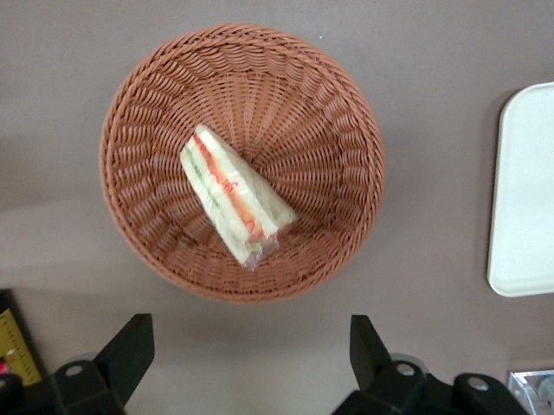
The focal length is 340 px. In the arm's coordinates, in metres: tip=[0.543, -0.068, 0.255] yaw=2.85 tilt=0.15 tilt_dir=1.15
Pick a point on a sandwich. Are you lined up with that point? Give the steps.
Sandwich: pixel (234, 194)
Going straight down, the gripper lands at: (267, 225)
Gap right in the image ~ -0.031 m
Gap up in the image ~ 0.020 m
Image right, in the arm's axes = (cos(yaw), sin(yaw)) = (cos(2.85), sin(2.85)) = (-0.958, 0.287)
Image up, in the arm's axes = (-sin(yaw), cos(yaw)) = (-0.287, -0.958)
Move = gap right * image right + gap up * image up = -0.031 * (-0.958, 0.287) + 0.020 * (-0.287, -0.958) = (0.024, -0.028) m
Goal = tip + move = (0.543, -0.068) + (0.024, -0.028) = (0.567, -0.096) m
Distance to move = sqrt(0.024**2 + (-0.028)**2) = 0.037 m
Lined up (within 0.02 m)? 0.037 >= 0.02, so no
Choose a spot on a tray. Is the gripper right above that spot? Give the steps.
Tray: pixel (525, 191)
Going straight down, the gripper lands at: (267, 225)
Gap right in the image ~ 0.304 m
Gap up in the image ~ -0.006 m (as if seen from straight overhead; perspective puts the point's pixel above the landing spot)
Image right, in the arm's axes = (cos(yaw), sin(yaw)) = (cos(2.85), sin(2.85)) = (-0.958, 0.287)
Image up, in the arm's axes = (-sin(yaw), cos(yaw)) = (-0.287, -0.958)
Move = gap right * image right + gap up * image up = 0.304 * (-0.958, 0.287) + (-0.006) * (-0.287, -0.958) = (-0.290, 0.093) m
Goal = tip + move = (0.543, -0.068) + (-0.290, 0.093) = (0.253, 0.025) m
Distance to move = sqrt((-0.290)**2 + 0.093**2) = 0.305 m
Lined up (within 0.02 m)? 0.305 >= 0.02, so no
